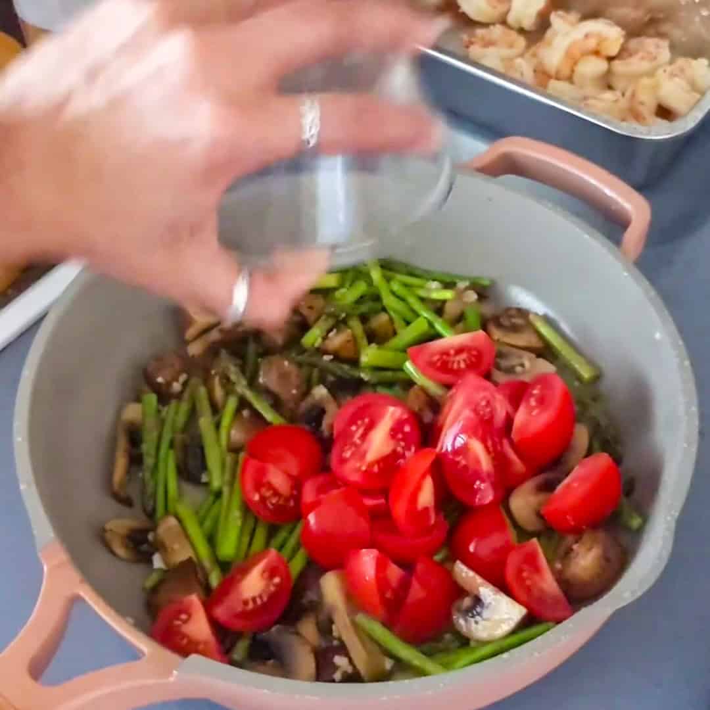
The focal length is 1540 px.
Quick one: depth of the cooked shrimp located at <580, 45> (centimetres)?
73.3 cm
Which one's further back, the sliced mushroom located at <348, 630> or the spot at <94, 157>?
the sliced mushroom located at <348, 630>
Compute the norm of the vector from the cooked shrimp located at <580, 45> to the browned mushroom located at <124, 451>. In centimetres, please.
29.0 cm
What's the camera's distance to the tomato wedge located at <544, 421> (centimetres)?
61.5 cm
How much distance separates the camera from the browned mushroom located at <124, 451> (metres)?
0.649 m
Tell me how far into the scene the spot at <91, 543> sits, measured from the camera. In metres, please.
0.609 m
